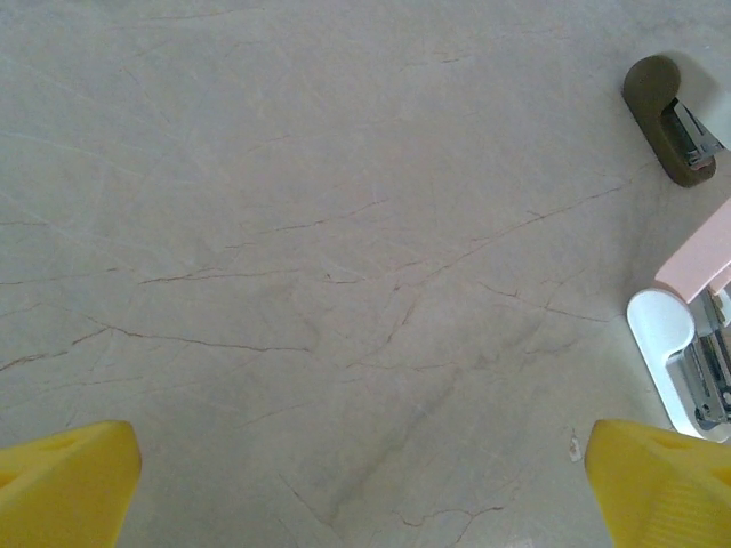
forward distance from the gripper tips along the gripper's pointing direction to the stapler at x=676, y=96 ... 16 centimeters.
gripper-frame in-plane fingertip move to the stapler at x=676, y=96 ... Right 15 centimeters, up 6 centimeters.
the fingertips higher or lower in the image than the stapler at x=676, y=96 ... Lower.
